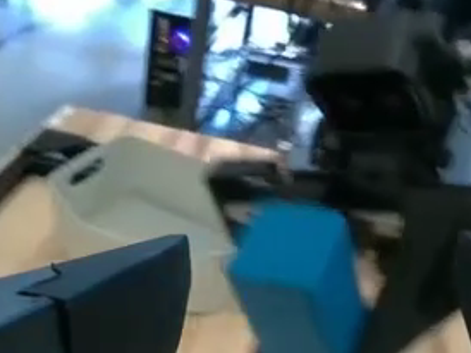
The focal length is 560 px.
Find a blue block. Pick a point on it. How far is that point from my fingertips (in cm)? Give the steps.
Where the fingertips would meet: pixel (321, 259), depth ~ 11.0 cm
Blue block: pixel (293, 266), depth ~ 16.7 cm
Ahead = object depth - fingertip depth = 16.7 - 11.0 = 5.7 cm
Right of the fingertips ~ -0.3 cm
Down from the fingertips ~ 1.2 cm
Distance = sqrt(ahead**2 + right**2 + down**2) = sqrt(5.7**2 + (-0.3)**2 + 1.2**2) = 5.8 cm
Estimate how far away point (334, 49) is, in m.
0.236
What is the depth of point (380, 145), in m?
0.251
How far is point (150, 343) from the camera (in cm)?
8.3
